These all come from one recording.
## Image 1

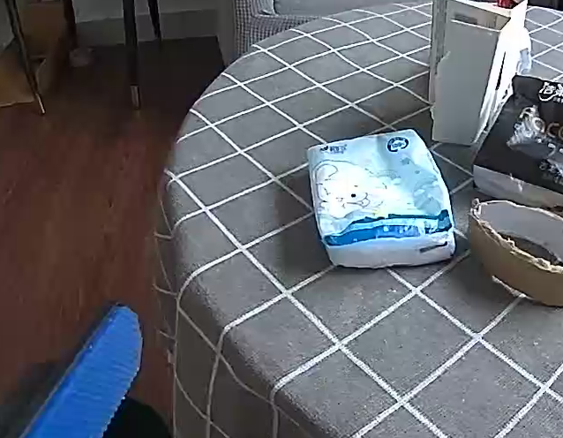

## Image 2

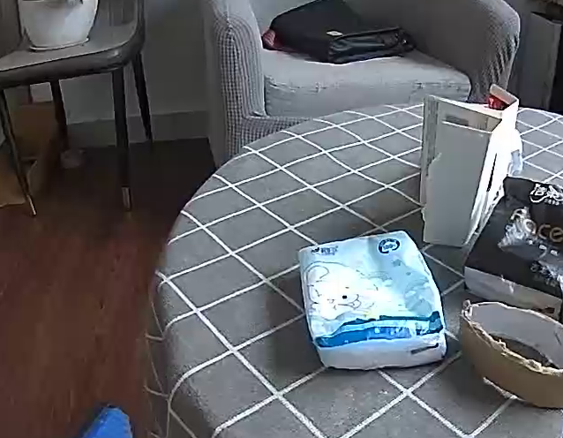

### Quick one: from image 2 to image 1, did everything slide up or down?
up

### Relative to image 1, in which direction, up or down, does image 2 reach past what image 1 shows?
up

